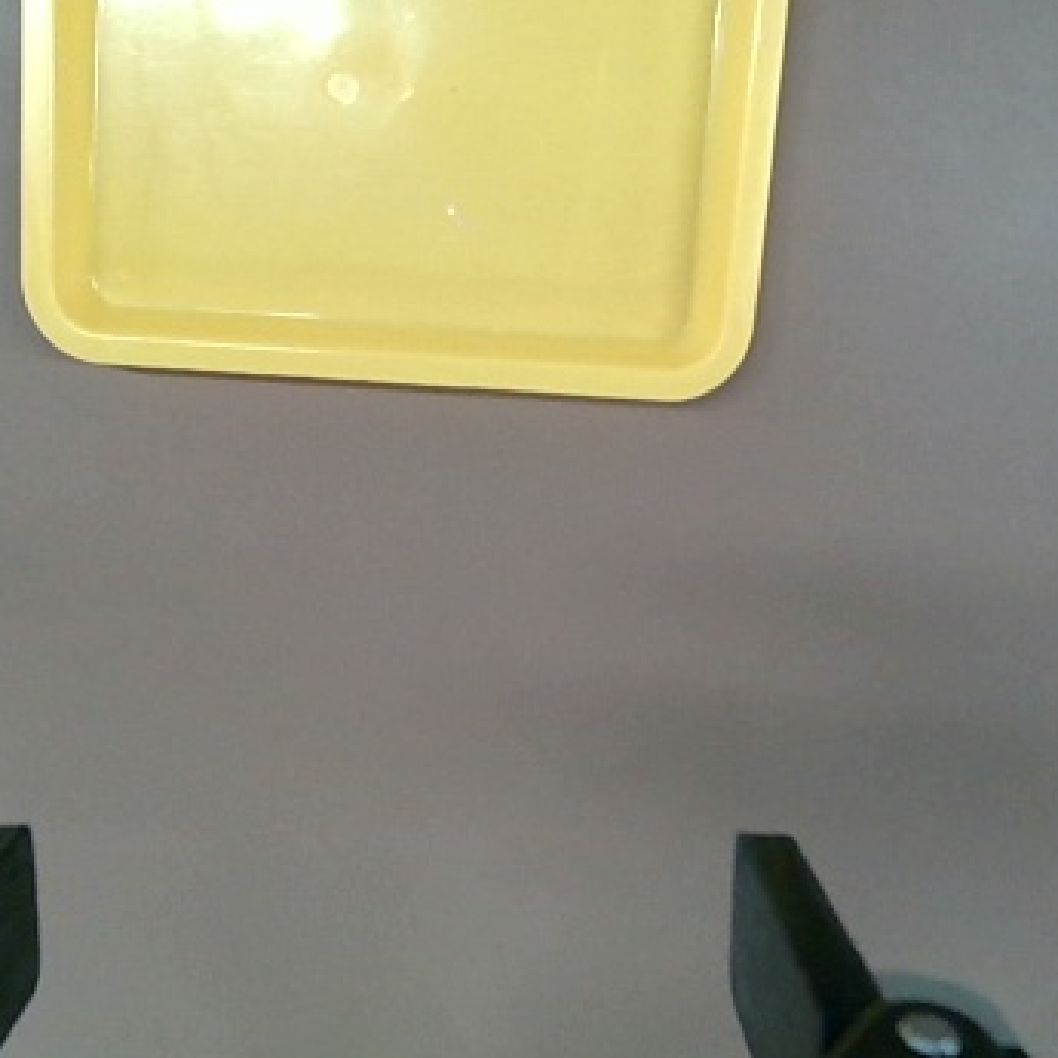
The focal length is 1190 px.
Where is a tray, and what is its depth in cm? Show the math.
Location: (400, 47)
Opposite edges: (22, 47), (778, 98)
Span in pixels = √((778 − 22)² + (98 − 47)²) = 758 px
Real span ≈ 33.6 cm
Depth = focal length × real span ÷ span in pixels = 1190 × 33.6 ÷ 758 = 52.7 cm
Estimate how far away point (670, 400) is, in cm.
57.2
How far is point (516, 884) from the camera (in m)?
0.62
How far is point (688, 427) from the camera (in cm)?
57.7
